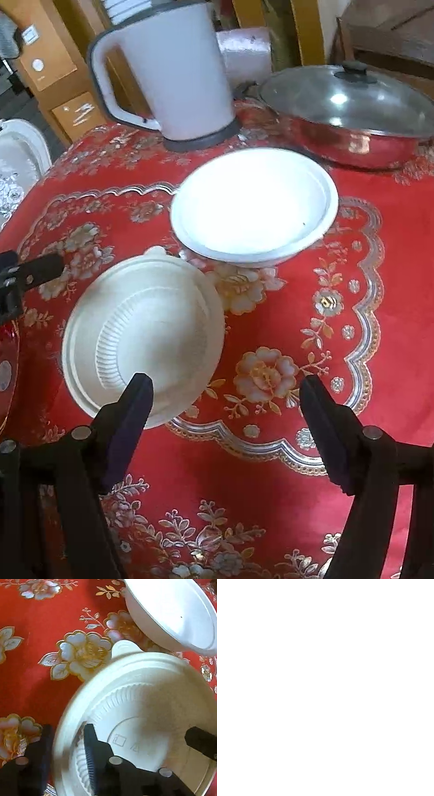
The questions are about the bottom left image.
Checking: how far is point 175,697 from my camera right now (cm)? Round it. ~15 cm.
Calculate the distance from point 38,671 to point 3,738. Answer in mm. ~67 mm.
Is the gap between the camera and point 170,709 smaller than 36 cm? Yep.
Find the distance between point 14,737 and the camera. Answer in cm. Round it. ~12 cm.
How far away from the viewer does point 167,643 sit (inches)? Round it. ~6 in.
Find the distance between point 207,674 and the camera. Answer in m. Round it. ~0.22 m.
